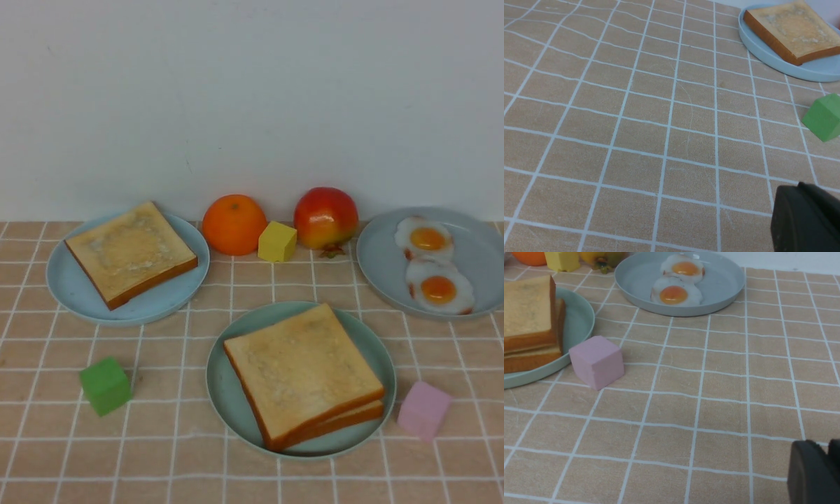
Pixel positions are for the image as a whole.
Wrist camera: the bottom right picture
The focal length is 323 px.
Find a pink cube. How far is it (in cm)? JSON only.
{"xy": [596, 361], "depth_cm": 29.7}
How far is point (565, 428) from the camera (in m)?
0.282
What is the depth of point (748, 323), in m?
0.415
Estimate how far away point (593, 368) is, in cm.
29.8
